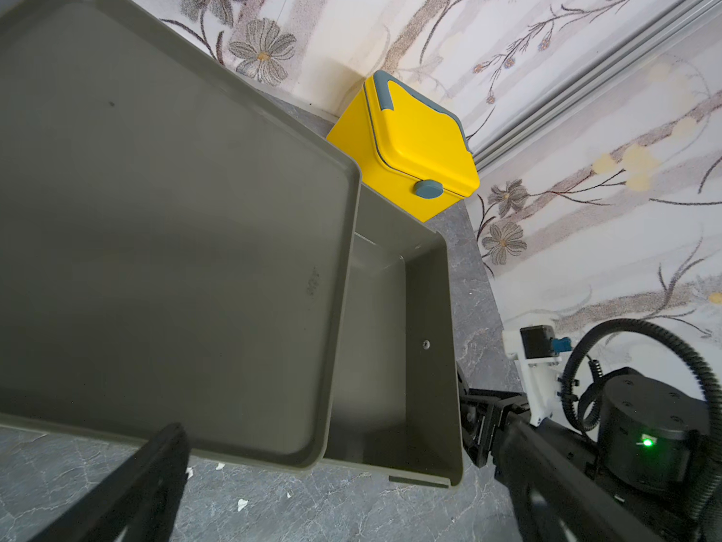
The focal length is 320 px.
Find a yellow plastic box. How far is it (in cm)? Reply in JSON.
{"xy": [397, 132], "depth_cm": 44.7}
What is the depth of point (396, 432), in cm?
26.3
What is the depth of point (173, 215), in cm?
16.2
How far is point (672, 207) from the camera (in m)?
0.591
